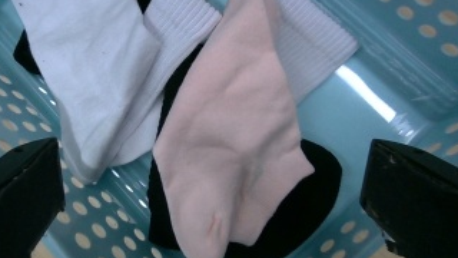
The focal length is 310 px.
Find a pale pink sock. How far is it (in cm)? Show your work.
Position in the image: (234, 164)
Opposite edges: (160, 134), (293, 107)
Span in the image = √((293 − 160)² + (134 − 107)²) = 136 px
True span ≈ 7.0 cm
Distance = focal length × true span ÷ span in the image = 310 × 7.0 ÷ 136 = 16.0 cm
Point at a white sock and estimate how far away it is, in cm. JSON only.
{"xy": [95, 46], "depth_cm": 18.7}
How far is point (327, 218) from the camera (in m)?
0.183
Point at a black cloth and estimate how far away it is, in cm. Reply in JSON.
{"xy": [305, 207], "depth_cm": 17.0}
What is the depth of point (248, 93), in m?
0.160
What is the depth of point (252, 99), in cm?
16.0
